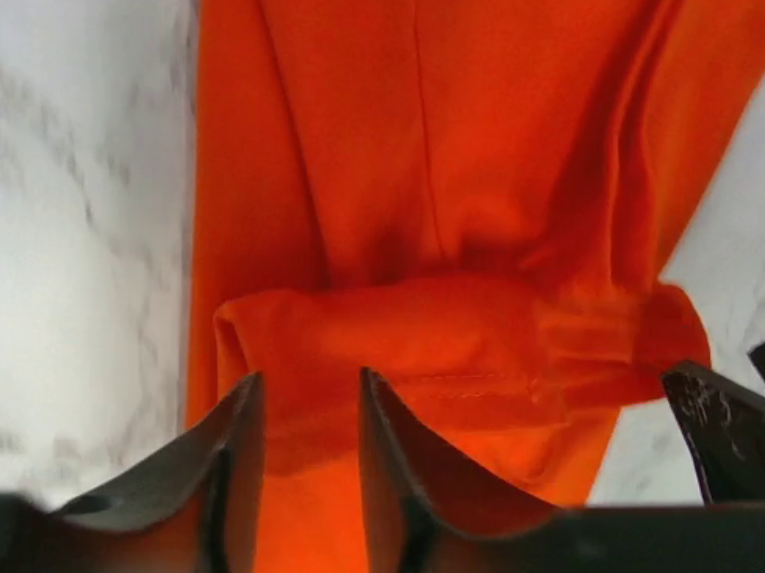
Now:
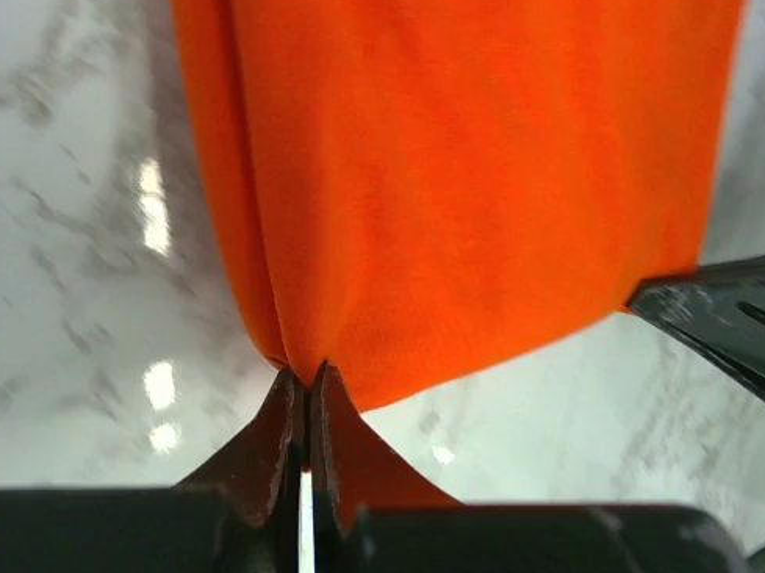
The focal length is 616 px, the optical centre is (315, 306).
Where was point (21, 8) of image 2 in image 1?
[115, 420]
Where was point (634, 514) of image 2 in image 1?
on the gripper
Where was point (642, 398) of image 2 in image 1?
out of view
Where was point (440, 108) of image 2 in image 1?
hidden
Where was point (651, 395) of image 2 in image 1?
out of view
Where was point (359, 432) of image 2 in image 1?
on the gripper
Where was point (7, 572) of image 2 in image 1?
on the gripper
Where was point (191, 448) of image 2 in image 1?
out of view
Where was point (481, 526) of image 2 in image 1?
on the gripper
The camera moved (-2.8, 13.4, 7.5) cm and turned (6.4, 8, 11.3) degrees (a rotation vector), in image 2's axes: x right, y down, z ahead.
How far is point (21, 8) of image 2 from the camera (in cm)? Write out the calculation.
Match in image 1: (115, 420)
Lens distortion: small
Corrected for the turn = (115, 420) rotated by (-6.4, -8, -11.3) degrees = (43, 551)
Disparity in y = 551 − 8 = 543 px
Pixels from centre = 551 − 306 = 245 px
Depth = (focal length × move down − pixels from centre × move ahead) / disparity = (616 × 13.4 − 245 × 7.5) / 543 = (8254.4 − 1837.5) / 543 = 6416.9 / 543 = 11.8 cm
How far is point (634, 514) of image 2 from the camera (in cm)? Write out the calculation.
Match in image 1: it moves with the camera, so can't triangulate
Estimated depth ≈ 3.3 cm
